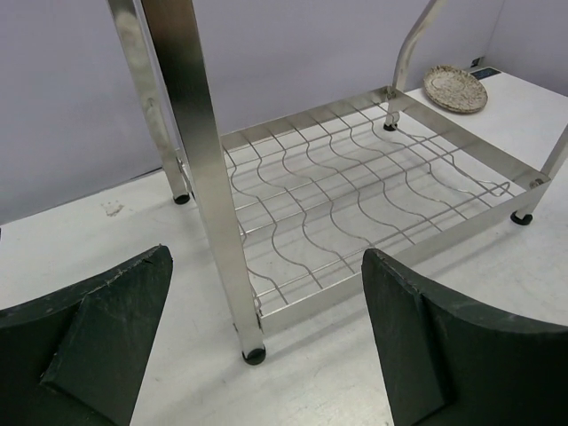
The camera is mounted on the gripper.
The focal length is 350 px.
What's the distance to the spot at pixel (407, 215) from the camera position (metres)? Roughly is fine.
Roughly 0.47 m.
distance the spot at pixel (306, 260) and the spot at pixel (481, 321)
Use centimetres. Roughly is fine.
approx 36 cm
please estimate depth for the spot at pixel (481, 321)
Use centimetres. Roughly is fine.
Roughly 7 cm from the viewpoint.
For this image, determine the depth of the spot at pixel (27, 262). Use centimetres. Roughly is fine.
Looks like 45 cm.
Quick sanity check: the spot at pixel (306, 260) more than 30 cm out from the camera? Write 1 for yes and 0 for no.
1
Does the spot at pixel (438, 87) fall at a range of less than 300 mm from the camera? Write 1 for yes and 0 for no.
0
